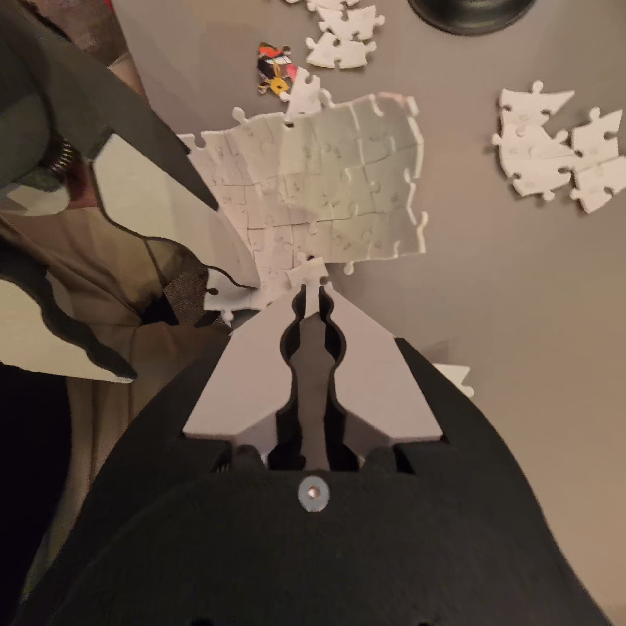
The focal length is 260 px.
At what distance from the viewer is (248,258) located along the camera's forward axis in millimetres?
141

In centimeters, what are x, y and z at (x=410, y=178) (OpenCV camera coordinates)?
(4.1, -5.6, 11.0)

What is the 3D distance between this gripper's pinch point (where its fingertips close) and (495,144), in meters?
0.149

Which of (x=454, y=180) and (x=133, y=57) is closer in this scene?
(x=454, y=180)

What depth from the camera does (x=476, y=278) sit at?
0.161 meters

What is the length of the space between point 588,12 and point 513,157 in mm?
115

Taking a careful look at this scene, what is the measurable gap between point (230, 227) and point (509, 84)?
206 mm

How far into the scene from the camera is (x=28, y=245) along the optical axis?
0.220m

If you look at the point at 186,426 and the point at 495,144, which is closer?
the point at 186,426

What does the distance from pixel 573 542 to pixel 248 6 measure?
0.400 metres

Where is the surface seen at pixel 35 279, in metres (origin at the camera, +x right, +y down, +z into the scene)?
(-0.109, -0.013, 0.103)

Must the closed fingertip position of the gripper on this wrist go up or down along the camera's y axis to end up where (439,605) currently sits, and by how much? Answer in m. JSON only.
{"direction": "down", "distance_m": 0.057}

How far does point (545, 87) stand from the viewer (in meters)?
0.170

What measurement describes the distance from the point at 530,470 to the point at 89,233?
1.250 ft

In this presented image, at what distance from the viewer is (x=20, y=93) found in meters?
0.069

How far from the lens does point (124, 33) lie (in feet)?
0.656

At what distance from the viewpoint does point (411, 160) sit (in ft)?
0.351

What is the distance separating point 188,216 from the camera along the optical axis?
10.9cm

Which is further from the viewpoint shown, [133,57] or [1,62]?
[133,57]

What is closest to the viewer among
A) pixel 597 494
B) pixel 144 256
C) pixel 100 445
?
pixel 597 494

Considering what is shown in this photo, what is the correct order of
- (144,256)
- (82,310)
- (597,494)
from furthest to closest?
(144,256)
(82,310)
(597,494)

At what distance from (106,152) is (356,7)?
0.715 ft

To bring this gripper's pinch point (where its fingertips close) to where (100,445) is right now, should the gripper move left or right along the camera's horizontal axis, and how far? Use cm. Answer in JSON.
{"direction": "left", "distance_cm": 16.6}

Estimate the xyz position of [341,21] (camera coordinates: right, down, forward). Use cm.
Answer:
(2.0, -20.5, 18.4)

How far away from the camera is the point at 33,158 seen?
0.250 ft

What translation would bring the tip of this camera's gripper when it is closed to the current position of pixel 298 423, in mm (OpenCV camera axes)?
(-9, 82, 7)
